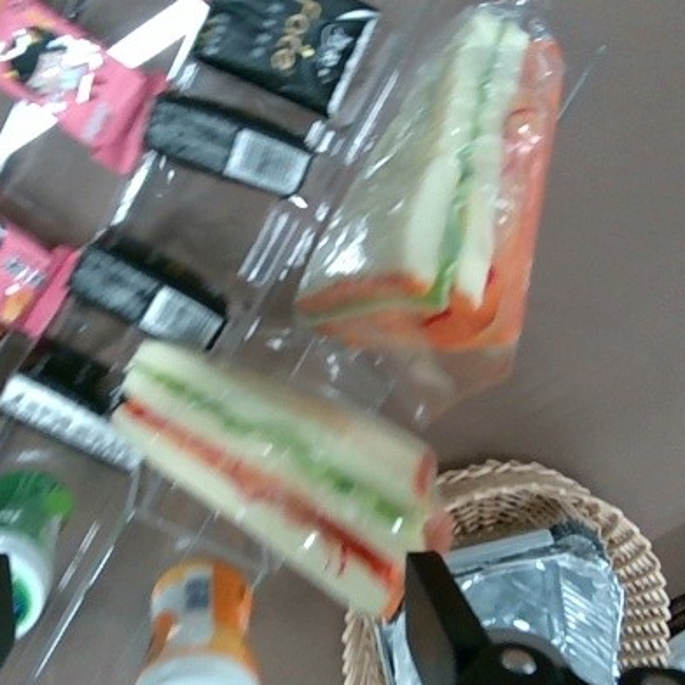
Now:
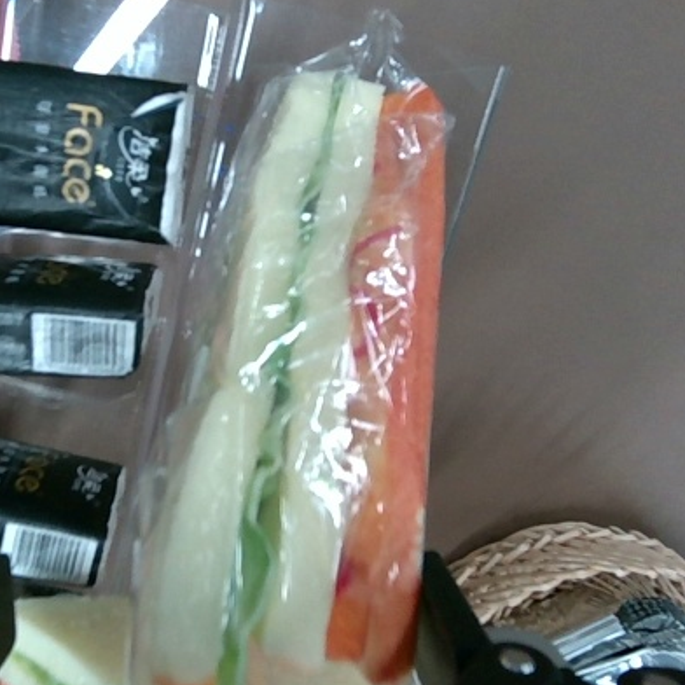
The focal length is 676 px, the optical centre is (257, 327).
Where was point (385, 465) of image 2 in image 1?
[513, 225]
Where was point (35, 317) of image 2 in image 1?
[242, 133]
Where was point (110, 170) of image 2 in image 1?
[313, 51]
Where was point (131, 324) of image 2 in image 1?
[306, 157]
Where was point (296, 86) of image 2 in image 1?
[480, 15]
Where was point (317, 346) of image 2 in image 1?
[488, 154]
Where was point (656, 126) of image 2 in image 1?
[663, 162]
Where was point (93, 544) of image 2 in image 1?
[217, 324]
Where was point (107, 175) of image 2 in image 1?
[307, 55]
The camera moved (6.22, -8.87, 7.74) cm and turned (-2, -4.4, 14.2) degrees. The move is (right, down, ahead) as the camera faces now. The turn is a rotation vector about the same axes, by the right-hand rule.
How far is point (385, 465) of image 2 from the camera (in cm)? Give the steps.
In image 1: (513, 225)
Lens distortion: small
Corrected for the turn = (513, 225) rotated by (2, 4.4, -14.2) degrees = (538, 129)
Disparity in y = 129 - 465 = -336 px
Pixels from centre = 129 - 327 = -198 px
Depth = (focal length × move down - pixels from centre × move ahead) / disparity = (676 × (-8.87) - (-198) × 7.74) / (-336) = (-5996.12 - (-1532.52)) / (-336) = -4463.6 / (-336) = 13.3 cm
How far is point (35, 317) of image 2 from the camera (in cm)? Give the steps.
In image 1: (242, 133)
Lens distortion: small
Corrected for the turn = (242, 133) rotated by (2, 4.4, -14.2) degrees = (243, 111)
Disparity in x = 243 - 35 = 208 px
Pixels from centre = 243 - 257 = -14 px
Depth = (focal length × move right - pixels from centre × move ahead) / disparity = (676 × 6.22 - (-14) × 7.74) / 208 = (4204.72 - (-108.36)) / 208 = 4313.08 / 208 = 20.7 cm
